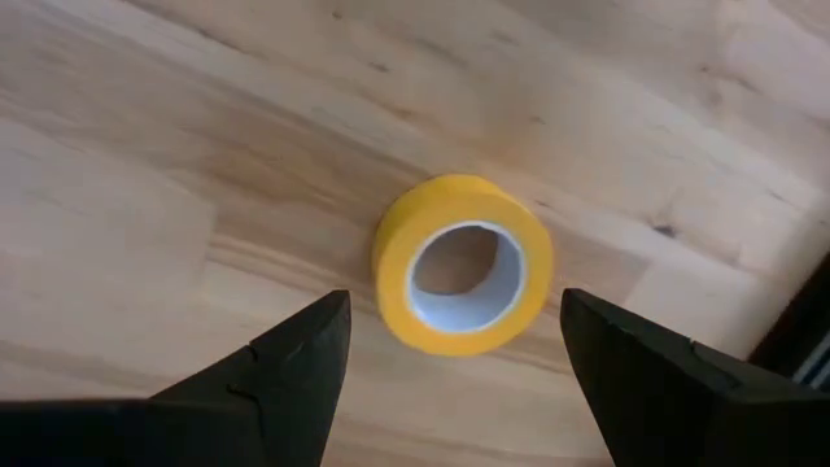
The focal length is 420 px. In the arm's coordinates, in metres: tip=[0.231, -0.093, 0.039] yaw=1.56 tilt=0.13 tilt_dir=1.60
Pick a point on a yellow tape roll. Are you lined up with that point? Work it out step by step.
Yellow tape roll: at (450, 324)
Going straight down, the gripper lands at: (434, 234)
Gap right in the image ≈ 0.003 m
Gap up in the image ≈ -0.026 m
Image right, in the arm's axes = (cos(yaw), sin(yaw)) = (cos(1.56), sin(1.56)) = (0.011, 1.000)
Image up, in the arm's axes = (-sin(yaw), cos(yaw)) = (-1.000, 0.011)
Move = gap right · image right + gap up · image up = 0.003 · (0.011, 1.000) + (-0.026) · (-1.000, 0.011) = (0.026, 0.003) m
Target = tip + move = (0.231, -0.093) + (0.026, 0.003) = (0.257, -0.090) m
Distance to move = √(0.026² + 0.003²) = 0.026 m
Lined up (within 0.02 m)? 0.026 ≥ 0.02, so no
